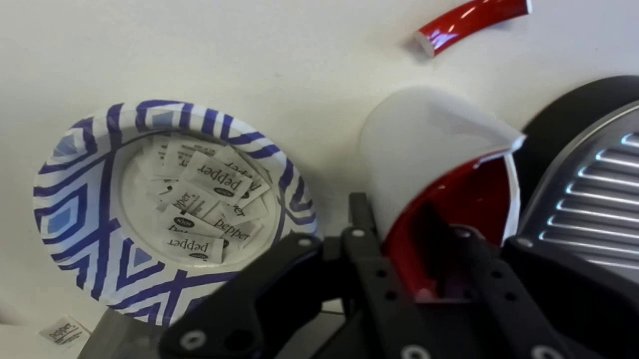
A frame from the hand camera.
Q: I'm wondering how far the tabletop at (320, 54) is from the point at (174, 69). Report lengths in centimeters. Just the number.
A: 7.9
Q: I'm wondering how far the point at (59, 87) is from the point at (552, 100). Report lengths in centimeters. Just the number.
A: 27.9
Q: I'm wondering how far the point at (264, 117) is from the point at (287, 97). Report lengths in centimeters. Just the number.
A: 1.8
